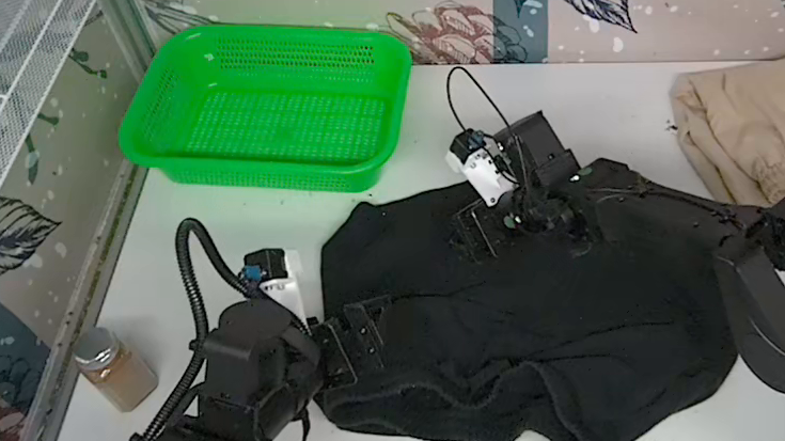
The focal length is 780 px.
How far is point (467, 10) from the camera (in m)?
1.19
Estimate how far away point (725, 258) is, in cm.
58.4
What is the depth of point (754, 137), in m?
1.10
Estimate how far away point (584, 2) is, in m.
1.19
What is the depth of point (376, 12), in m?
1.19
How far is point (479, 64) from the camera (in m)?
1.26
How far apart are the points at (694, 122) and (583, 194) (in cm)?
44.0
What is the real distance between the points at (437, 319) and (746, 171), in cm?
48.1
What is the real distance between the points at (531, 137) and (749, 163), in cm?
40.9
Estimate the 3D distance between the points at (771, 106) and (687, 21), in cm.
18.9
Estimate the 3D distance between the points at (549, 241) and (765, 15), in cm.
56.0
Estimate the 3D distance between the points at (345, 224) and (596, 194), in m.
0.41
